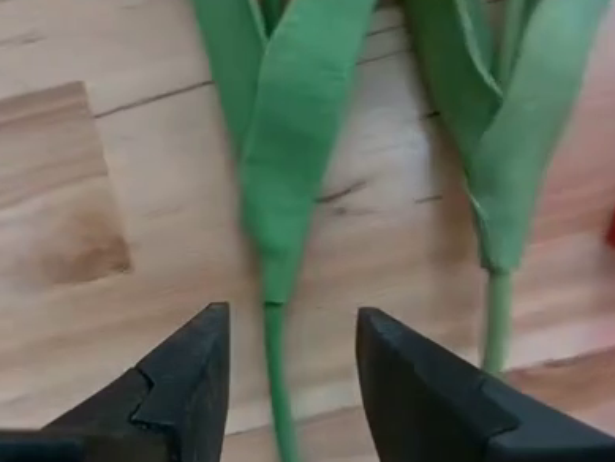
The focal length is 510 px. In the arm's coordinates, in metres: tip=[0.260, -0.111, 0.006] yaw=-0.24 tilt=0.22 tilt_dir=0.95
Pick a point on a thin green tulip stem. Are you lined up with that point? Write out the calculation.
Thin green tulip stem: at (282, 415)
Spot straight below the gripper: (292, 316)
Offset right in the picture ≈ -0.002 m
Offset up in the picture ≈ -0.024 m
Picture right, in the arm's axes = (cos(yaw), sin(yaw)) = (cos(-0.24), sin(-0.24)) = (0.971, -0.238)
Picture up, in the arm's axes = (-sin(yaw), cos(yaw)) = (0.238, 0.971)
Move = offset right × picture right + offset up × picture up = -0.002 × (0.971, -0.238) + (-0.024) × (0.238, 0.971) = (-0.008, -0.023) m
Goal = tip + move = (0.260, -0.111) + (-0.008, -0.023) = (0.252, -0.134) m
Distance to move = √((-0.008)² + (-0.023)²) = 0.024 m
Lined up (within 0.02 m)? 0.024 ≥ 0.02, so no
